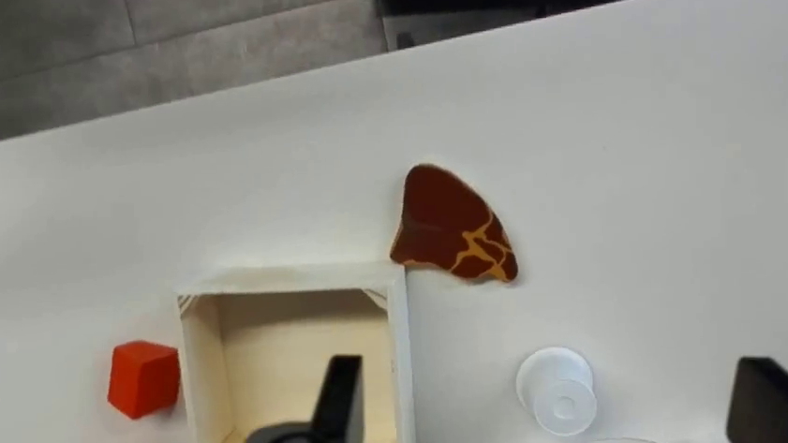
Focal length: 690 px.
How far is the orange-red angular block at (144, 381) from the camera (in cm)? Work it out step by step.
Physical size ≈ 4.9 cm
Endpoints: (140, 417), (149, 343)
Size in the image = sqrt((149 - 140)^2 + (417 - 343)^2) = 75 px
Distance from the camera = focal length * physical size / size in the image = 690 * 4.9 / 75 = 45.1 cm
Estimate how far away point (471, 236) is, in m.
0.426
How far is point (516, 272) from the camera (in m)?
0.431
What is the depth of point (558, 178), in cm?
42.4
